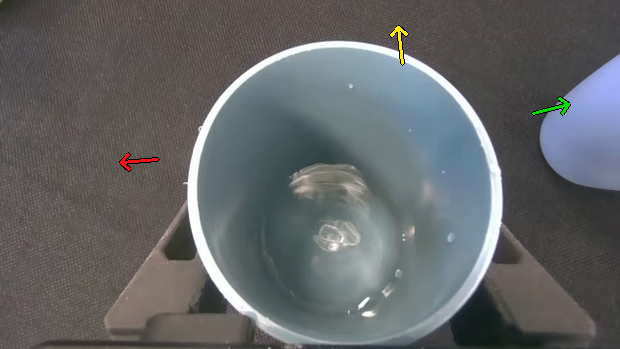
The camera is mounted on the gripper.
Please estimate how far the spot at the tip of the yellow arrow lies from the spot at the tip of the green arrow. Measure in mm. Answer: I get 102 millimetres.
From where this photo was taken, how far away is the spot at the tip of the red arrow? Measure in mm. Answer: Its depth is about 180 millimetres.
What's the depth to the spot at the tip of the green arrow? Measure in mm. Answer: Looks like 158 millimetres.
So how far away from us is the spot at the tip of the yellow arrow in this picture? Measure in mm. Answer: Somewhere near 196 millimetres.
